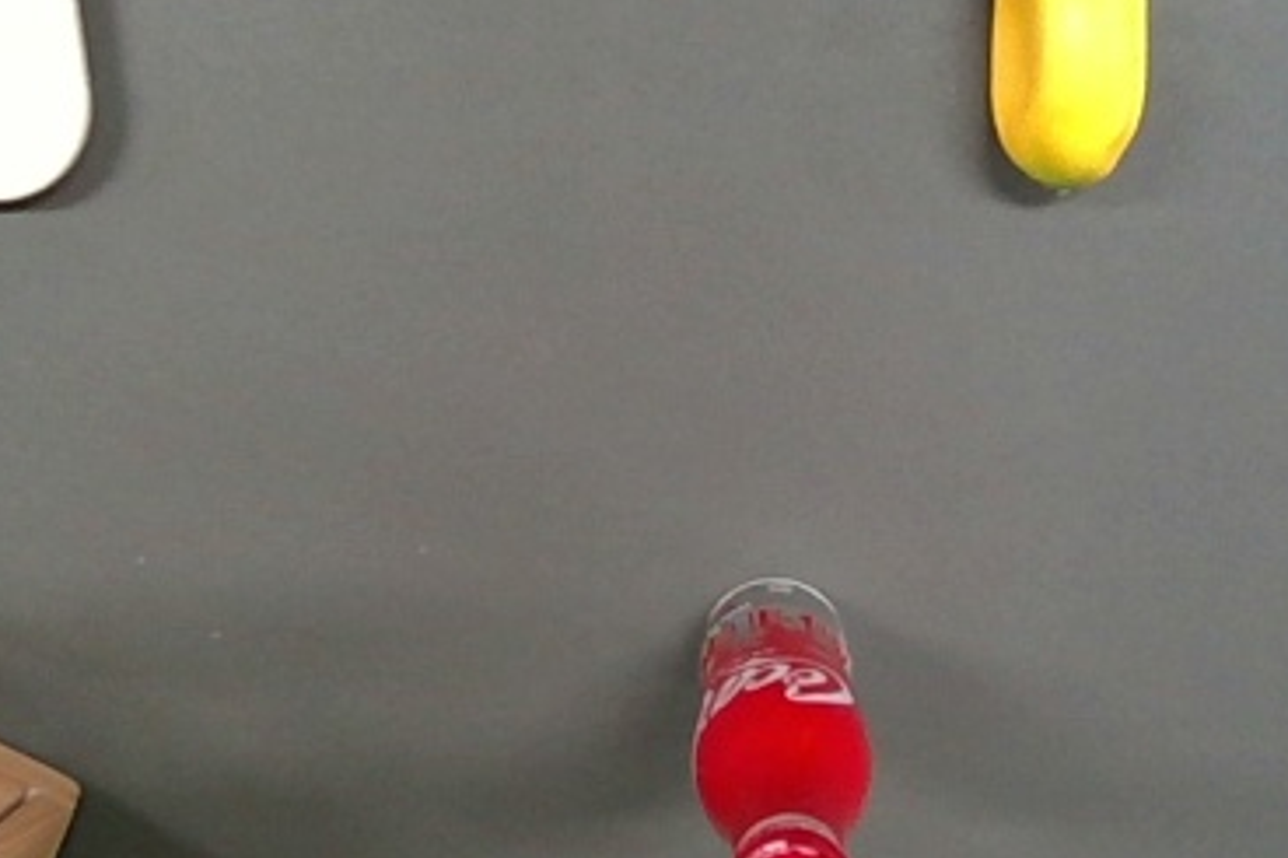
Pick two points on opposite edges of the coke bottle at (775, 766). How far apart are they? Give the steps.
Physical span: about 5.0 cm
Endpoints: (694, 766), (873, 766)
Apparent span = 873 - 694 = 179 px
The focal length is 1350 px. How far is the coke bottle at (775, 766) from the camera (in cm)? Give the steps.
Depth = focal length * physical span / apparent span = 1350 * 5.0 / 179 = 37.7 cm
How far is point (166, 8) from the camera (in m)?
0.451
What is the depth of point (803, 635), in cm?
43.8
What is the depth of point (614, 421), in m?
0.479
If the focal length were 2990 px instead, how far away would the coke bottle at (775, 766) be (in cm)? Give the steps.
Depth = focal length * physical span / apparent span = 2990 * 5.0 / 179 = 83.5 cm
